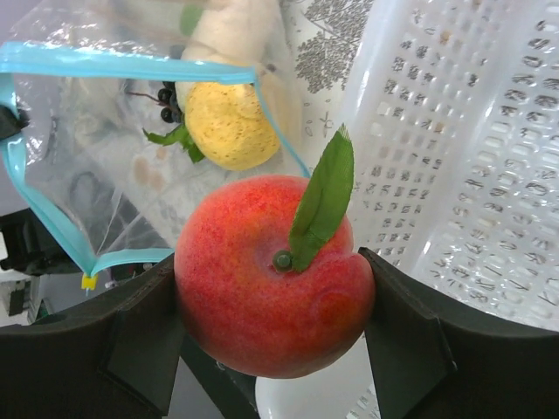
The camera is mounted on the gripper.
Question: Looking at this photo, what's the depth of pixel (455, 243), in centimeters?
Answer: 23.0 centimeters, roughly.

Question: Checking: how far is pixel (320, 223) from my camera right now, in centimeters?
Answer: Roughly 10.2 centimeters from the viewpoint.

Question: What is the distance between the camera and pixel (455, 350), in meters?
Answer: It's 0.067 meters away.

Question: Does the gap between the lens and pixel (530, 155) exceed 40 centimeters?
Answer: no

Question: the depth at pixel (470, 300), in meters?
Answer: About 0.228 meters.

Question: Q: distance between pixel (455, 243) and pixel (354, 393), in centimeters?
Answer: Around 12.4 centimeters.

